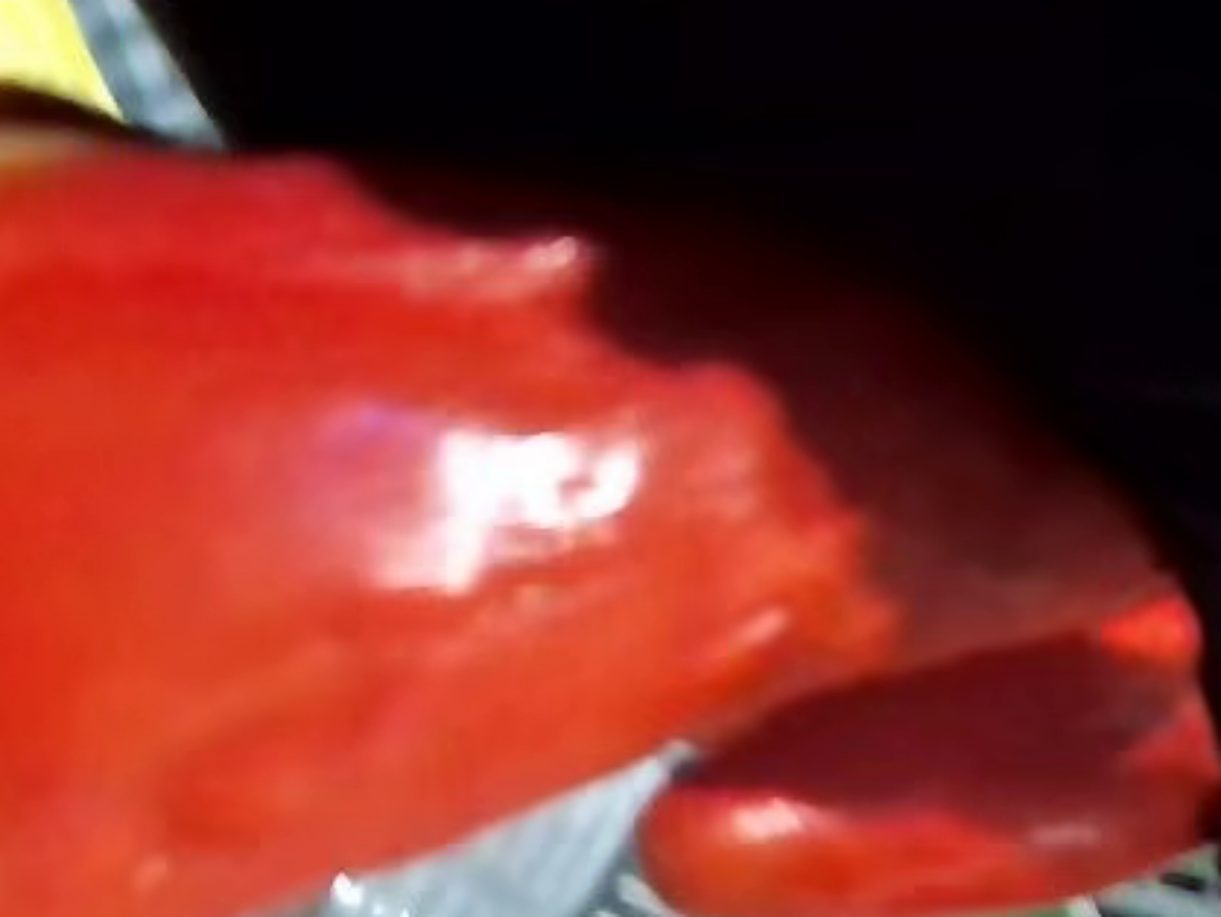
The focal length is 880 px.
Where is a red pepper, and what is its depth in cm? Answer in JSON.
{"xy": [127, 544], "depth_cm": 5.4}
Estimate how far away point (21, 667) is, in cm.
5.2
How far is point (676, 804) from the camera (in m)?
0.084
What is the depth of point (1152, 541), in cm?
7.0
